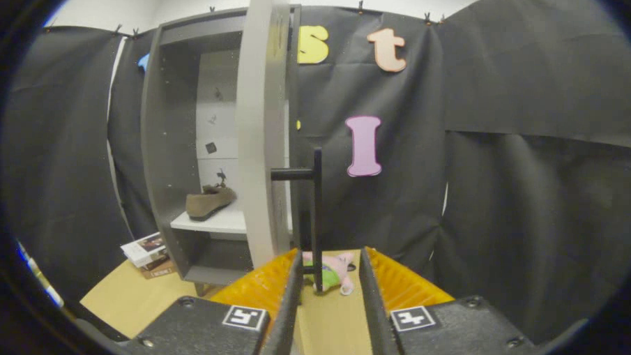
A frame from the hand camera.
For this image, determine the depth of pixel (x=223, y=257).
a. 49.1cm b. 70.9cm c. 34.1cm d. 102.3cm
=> b
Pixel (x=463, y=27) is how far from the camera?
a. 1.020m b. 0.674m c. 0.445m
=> b
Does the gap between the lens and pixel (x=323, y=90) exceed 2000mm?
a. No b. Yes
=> a
